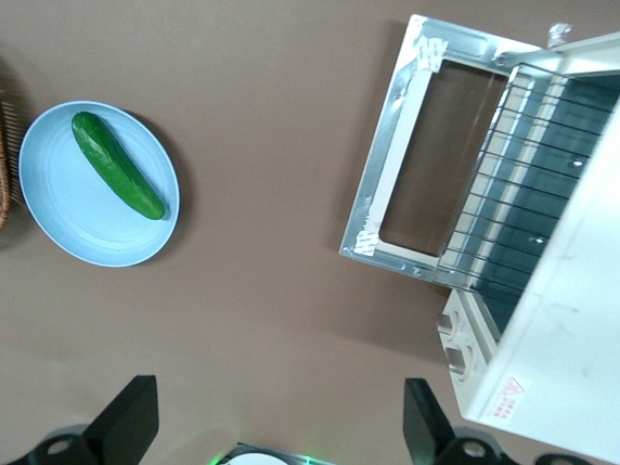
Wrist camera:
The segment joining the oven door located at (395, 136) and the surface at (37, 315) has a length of 623 mm.
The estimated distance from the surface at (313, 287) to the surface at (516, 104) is 343 mm.
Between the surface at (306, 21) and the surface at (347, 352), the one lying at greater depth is the surface at (347, 352).
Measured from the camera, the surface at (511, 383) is 375 mm away.
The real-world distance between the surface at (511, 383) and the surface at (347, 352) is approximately 287 mm.
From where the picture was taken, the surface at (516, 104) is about 449 mm away.
